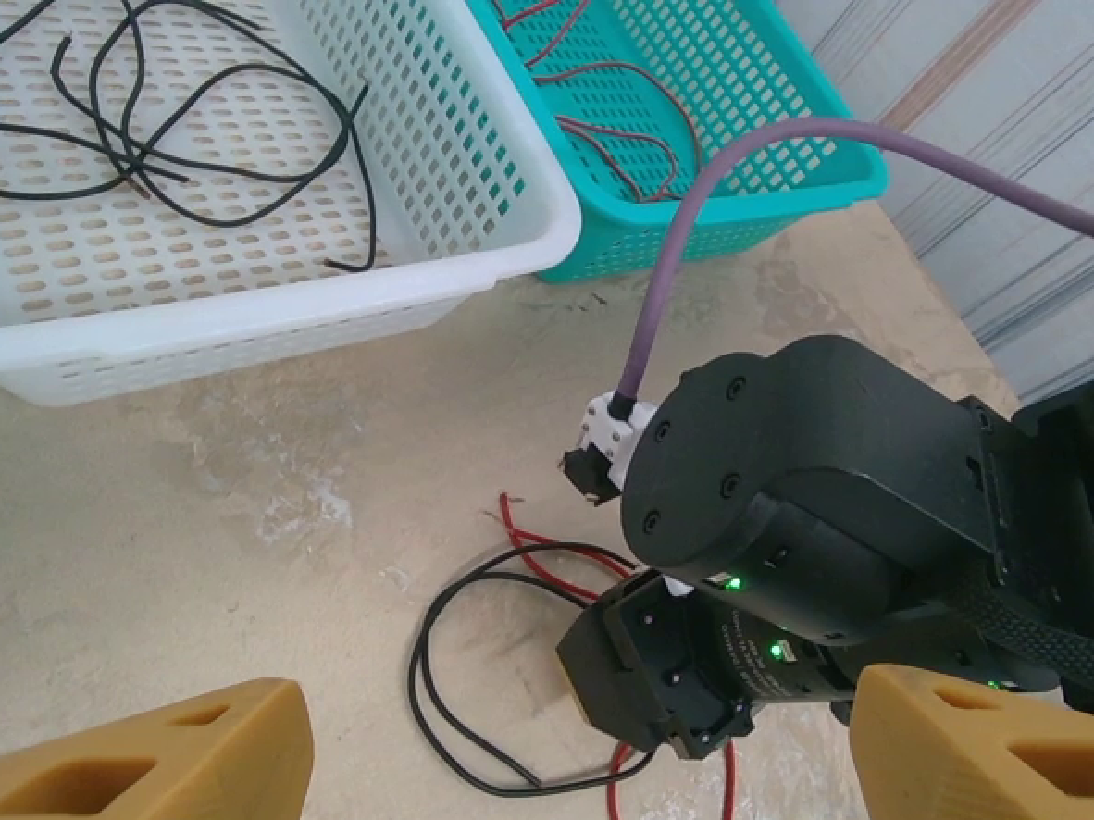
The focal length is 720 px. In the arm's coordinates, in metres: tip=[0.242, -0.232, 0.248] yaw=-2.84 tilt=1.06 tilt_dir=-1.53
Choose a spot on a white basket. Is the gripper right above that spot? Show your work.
White basket: pixel (478, 208)
Spot straight below the gripper: (317, 811)
Gap right in the picture ≈ 0.020 m
Gap up in the picture ≈ 0.266 m
Picture right, in the arm's axes = (cos(yaw), sin(yaw)) = (cos(-2.84), sin(-2.84)) = (-0.955, -0.297)
Picture up, in the arm's axes = (-sin(yaw), cos(yaw)) = (0.297, -0.955)
Move = gap right · picture right + gap up · picture up = 0.020 · (-0.955, -0.297) + 0.266 · (0.297, -0.955) = (0.060, -0.260) m
Goal = tip + move = (0.242, -0.232) + (0.060, -0.260) = (0.302, -0.492) m
Length of the move = √(0.060² + (-0.260)²) = 0.267 m
Lined up (within 0.02 m)? 0.267 ≥ 0.02, so no
